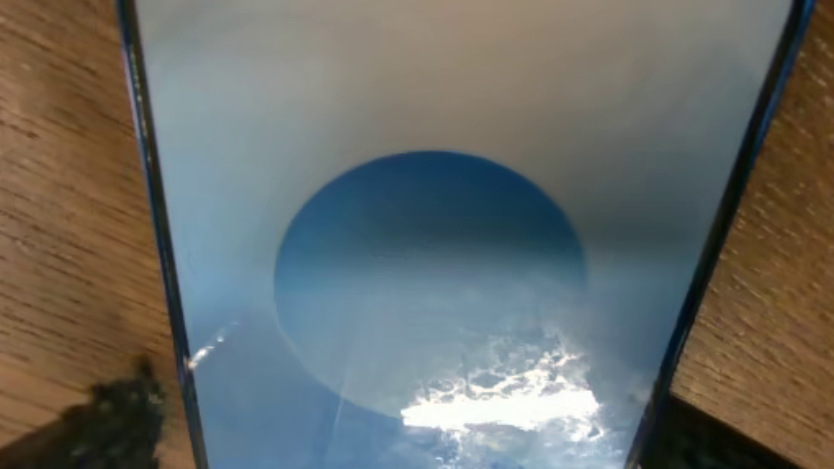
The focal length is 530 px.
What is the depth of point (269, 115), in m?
0.07
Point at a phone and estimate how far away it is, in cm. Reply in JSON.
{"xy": [452, 113], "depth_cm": 6.5}
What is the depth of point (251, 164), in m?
0.07
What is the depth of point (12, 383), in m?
0.10
